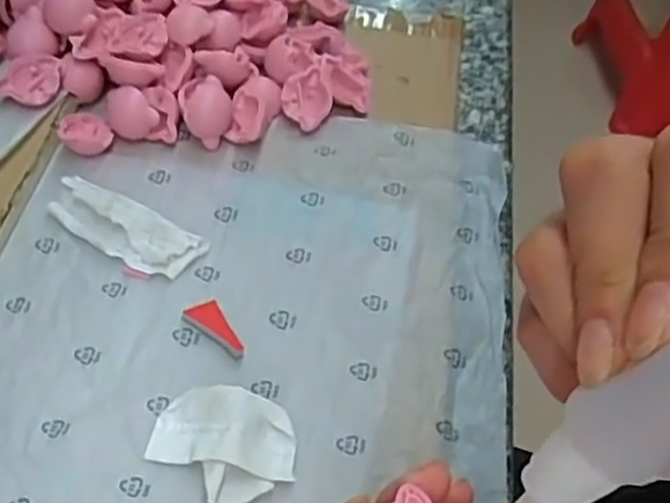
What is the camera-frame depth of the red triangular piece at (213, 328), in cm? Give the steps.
Edge pixels: (184, 309), (244, 353)
Actual size parallel to the image plane ≈ 3.4 cm
Size in the image = √((244 − 184)² + (353 − 309)²) = 74 px
Focal length ≈ 780 px
Distance = focal length × actual size / size in the image = 780 × 3.4 / 74 = 35.8 cm
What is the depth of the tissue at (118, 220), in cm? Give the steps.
Edge pixels: (62, 176), (202, 255)
Actual size parallel to the image plane ≈ 8.0 cm
Size in the image = √((202 − 62)² + (255 − 176)²) = 161 px
Distance = focal length × actual size / size in the image = 780 × 8.0 / 161 = 38.8 cm
